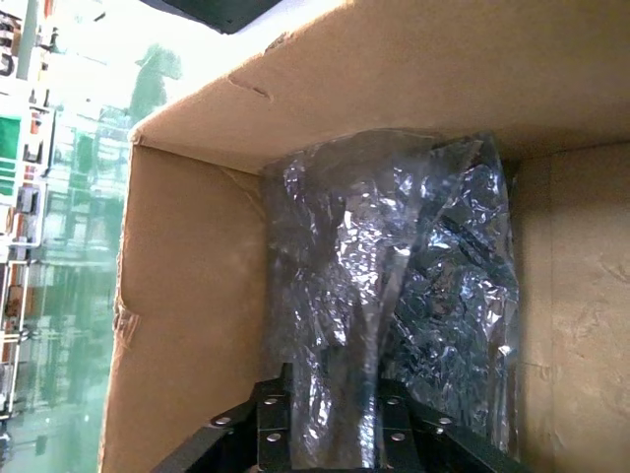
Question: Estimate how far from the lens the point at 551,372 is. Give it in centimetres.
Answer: 19.4 cm.

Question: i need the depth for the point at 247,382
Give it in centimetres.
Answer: 27.3 cm.

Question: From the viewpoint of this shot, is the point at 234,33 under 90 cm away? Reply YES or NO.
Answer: YES.

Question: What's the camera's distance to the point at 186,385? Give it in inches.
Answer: 9.6 in.

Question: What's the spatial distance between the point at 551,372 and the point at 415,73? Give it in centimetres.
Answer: 16.3 cm.

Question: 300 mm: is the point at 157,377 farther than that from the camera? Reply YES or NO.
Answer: NO.

